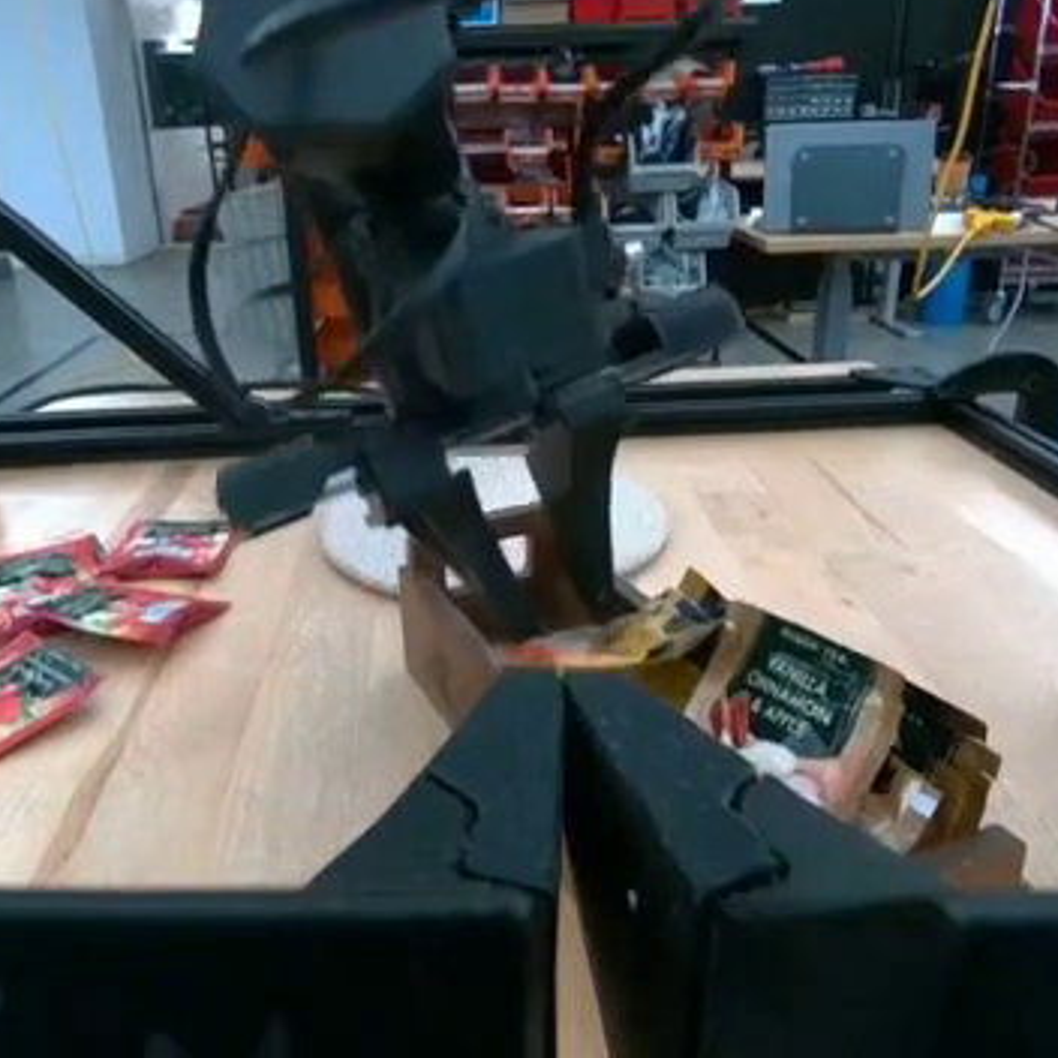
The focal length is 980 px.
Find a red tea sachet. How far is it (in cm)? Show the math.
Position in the image: (166, 548)
Edge pixels: (109, 550), (229, 550)
Span in pixels = 229 - 109 = 120 px
Actual span ≈ 6.9 cm
Distance = focal length × actual span / span in pixels = 980 × 6.9 / 120 = 56.4 cm
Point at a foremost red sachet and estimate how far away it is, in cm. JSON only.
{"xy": [25, 686], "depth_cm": 41.0}
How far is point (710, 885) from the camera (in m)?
0.06
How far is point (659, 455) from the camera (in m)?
0.69
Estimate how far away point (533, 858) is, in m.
0.06
